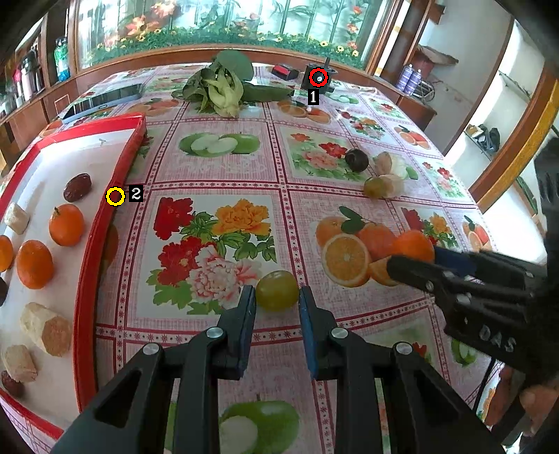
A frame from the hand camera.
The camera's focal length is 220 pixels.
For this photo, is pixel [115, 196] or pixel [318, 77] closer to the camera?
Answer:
Looks like pixel [115, 196].
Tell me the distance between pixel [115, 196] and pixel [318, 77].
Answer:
Around 16.6 inches, point to point.
